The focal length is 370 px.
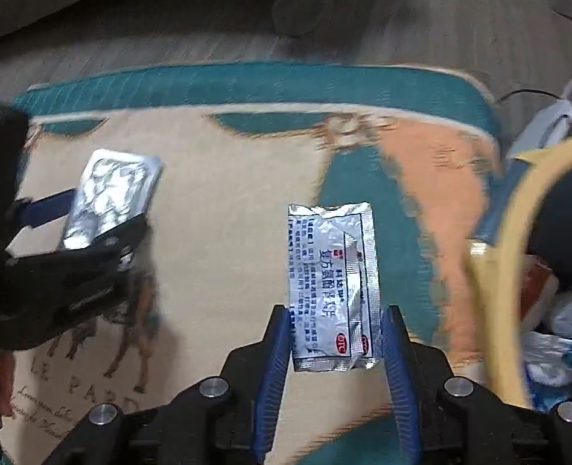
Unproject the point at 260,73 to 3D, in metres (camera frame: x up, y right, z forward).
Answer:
(0.122, -0.022, 0.269)

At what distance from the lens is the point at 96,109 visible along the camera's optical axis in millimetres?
299

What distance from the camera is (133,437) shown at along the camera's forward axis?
6.7cm

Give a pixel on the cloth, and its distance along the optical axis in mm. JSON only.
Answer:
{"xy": [233, 196], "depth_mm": 246}

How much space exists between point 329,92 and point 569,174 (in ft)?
0.586

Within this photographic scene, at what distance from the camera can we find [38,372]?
0.227 meters

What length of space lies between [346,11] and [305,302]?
712 mm

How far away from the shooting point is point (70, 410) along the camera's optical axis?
21.1 centimetres

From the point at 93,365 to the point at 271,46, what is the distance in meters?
0.605

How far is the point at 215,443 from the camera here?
65 millimetres

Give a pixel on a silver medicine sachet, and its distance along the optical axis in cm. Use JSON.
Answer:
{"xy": [332, 287], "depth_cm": 11.6}

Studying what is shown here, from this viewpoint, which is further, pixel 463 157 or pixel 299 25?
pixel 299 25

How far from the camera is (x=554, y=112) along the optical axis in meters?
0.411

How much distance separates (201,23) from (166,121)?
0.562m

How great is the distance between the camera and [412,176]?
223mm

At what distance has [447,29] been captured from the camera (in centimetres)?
59.1

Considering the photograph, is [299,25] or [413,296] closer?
[413,296]

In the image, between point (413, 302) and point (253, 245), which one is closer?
point (413, 302)

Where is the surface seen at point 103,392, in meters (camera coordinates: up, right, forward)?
(-0.107, -0.127, 0.214)
